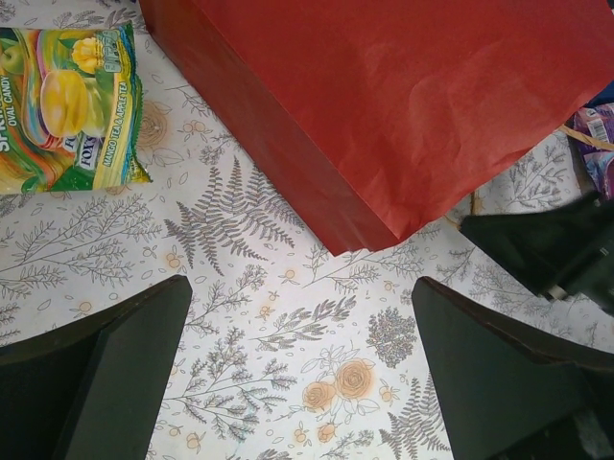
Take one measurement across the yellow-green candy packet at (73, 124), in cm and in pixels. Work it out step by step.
True span ≈ 12.4 cm
Edges: (71, 30), (75, 190)
Span in the image = √((75 - 71)² + (190 - 30)²) = 160 px
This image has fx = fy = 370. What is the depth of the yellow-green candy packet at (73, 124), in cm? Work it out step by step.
Distance = focal length · true span / span in the image = 370 · 12.4 / 160 = 28.7 cm
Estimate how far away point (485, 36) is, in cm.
22.6
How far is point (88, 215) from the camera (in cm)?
31.0
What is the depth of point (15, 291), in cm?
29.3
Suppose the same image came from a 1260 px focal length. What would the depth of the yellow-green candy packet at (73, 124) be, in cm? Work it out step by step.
Distance = focal length · true span / span in the image = 1260 · 12.4 / 160 = 97.7 cm
